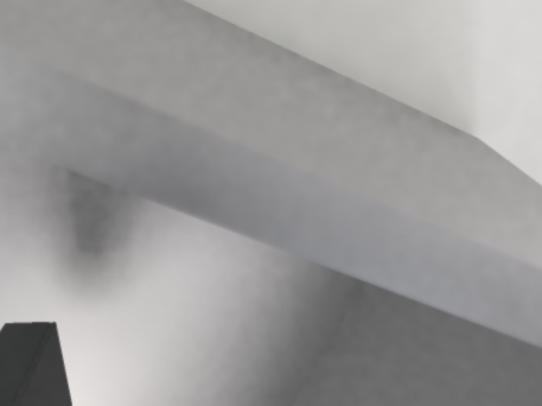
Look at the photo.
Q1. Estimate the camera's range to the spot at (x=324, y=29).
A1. approx. 12.8 centimeters

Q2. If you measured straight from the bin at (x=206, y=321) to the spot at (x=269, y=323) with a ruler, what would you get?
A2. approx. 1.6 centimeters

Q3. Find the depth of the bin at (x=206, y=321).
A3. approx. 14.9 centimeters

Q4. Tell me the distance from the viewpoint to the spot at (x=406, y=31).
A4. approx. 12.9 centimeters

